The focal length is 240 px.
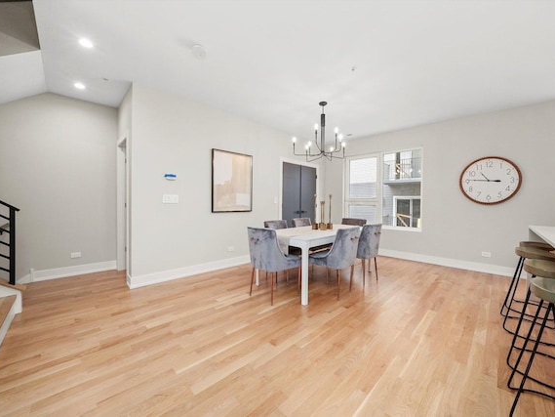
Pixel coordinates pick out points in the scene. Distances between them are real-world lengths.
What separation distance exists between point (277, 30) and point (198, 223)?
282 cm

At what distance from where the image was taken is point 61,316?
95.8 inches

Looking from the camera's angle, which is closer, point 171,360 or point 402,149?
point 171,360

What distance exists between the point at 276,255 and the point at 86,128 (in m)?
3.68

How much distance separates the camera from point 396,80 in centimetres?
289

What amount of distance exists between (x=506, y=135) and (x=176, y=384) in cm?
537

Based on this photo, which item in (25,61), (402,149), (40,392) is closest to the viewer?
(40,392)

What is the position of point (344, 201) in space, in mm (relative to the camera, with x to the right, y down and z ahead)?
(1708, -170, 5863)

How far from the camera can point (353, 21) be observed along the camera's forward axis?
1.98 meters

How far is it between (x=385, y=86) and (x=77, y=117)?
4.56m

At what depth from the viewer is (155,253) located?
342 centimetres

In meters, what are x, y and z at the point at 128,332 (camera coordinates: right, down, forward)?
(-1.31, 1.09, 2.14)

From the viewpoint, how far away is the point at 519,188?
357 centimetres

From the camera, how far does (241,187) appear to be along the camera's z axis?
4391mm

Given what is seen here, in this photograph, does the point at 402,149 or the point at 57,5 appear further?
the point at 402,149

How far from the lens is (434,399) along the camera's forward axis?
1.36m

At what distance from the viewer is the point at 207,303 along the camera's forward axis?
2.72 metres

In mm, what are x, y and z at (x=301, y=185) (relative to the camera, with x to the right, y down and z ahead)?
(602, -560, 5640)

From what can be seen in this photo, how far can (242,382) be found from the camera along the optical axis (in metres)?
1.54

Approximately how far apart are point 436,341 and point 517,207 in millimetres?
3208

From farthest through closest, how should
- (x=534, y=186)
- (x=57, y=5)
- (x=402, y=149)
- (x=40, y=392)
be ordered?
(x=402, y=149), (x=534, y=186), (x=57, y=5), (x=40, y=392)

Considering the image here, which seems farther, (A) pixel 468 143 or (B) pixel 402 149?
(B) pixel 402 149

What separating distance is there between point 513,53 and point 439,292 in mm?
2759
